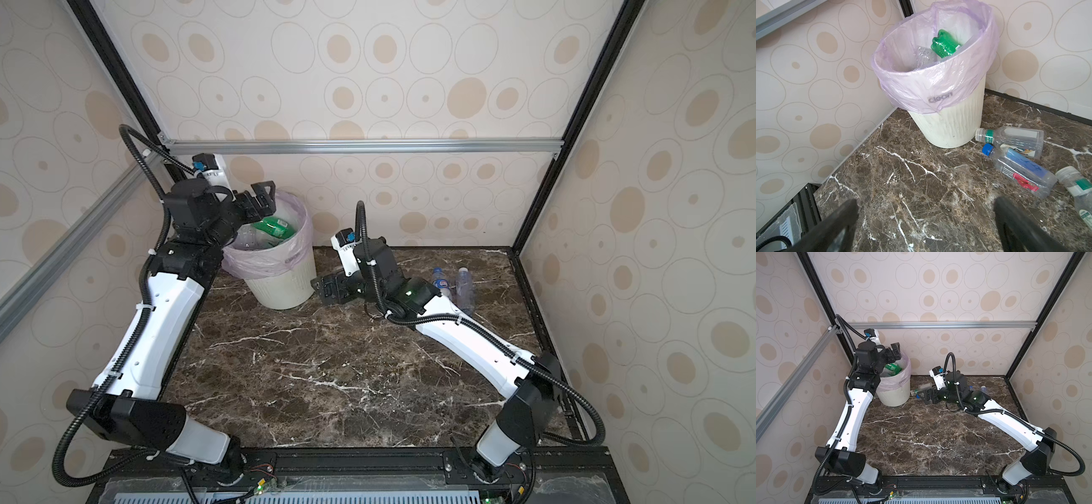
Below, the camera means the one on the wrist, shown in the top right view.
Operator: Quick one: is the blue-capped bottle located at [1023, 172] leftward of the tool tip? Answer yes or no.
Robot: no
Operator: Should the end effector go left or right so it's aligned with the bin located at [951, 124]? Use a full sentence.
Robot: In this image, the bin located at [951, 124] sits on the gripper's right.
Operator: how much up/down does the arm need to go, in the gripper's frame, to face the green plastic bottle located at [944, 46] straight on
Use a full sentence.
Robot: In the end effector frame, the vertical misalignment between the approach axis and the green plastic bottle located at [944, 46] is 9.3 cm up.
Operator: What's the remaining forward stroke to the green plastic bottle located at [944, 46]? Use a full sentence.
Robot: In the pointing direction, the distance still to close between the jaws and the green plastic bottle located at [944, 46] is 38.2 cm.
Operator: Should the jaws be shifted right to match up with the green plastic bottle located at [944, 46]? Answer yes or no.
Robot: yes
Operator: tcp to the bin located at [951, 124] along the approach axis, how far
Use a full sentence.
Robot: To be level with the bin located at [951, 124], the gripper must still advance 25.8 cm.
